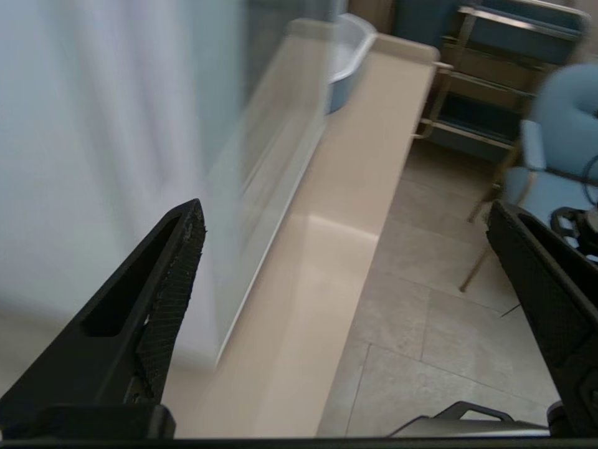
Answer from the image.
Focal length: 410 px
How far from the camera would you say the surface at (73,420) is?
7 cm

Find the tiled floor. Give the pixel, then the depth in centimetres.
(431,324), 151 cm

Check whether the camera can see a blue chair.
Yep

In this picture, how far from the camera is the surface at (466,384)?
138 cm

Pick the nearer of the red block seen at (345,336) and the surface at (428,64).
There isn't a red block in this view.

